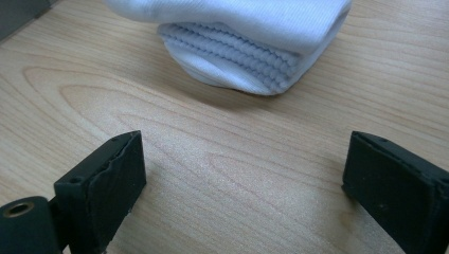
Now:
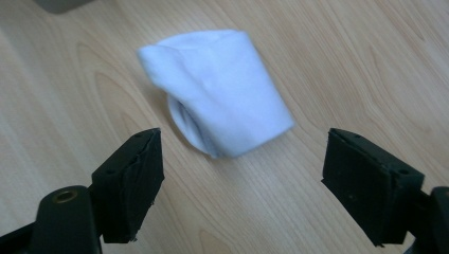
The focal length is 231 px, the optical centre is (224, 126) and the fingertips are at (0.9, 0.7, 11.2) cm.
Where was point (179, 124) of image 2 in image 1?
[204, 67]
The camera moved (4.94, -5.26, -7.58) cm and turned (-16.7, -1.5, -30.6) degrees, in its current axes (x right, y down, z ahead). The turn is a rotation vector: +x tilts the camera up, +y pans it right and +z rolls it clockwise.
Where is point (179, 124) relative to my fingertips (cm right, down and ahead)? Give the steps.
Same point in image 1: (204, 67)
Lens distortion: small
Corrected for the turn = (204, 67) rotated by (16.7, 1.5, 30.6) degrees = (264, -10)
Parallax in y = -10 - 124 = -134 px
Pixels from centre = -10 - 126 = -136 px
Depth = (focal length × move down - pixels from centre × move ahead) / parallax = (231 × (-5.26) - (-136) × (-7.58)) / (-134) = (-1215.06 - 1030.88) / (-134) = -2245.94 / (-134) = 16.8 cm
Right of the camera = (x - centre x) × depth / focal length = (179 - 224) × 16.8 / 231 = -3.3 cm
Down from the camera = (y - centre y) × depth / focal length = (124 - 126) × 16.8 / 231 = -0.1 cm
From the fingertips = (right, down, depth) - fingertips = (-3.3, -0.1, 16.8) - (0.9, 0.7, 11.2) = (-4.2, -0.8, 5.6) cm
Between the fingers? no
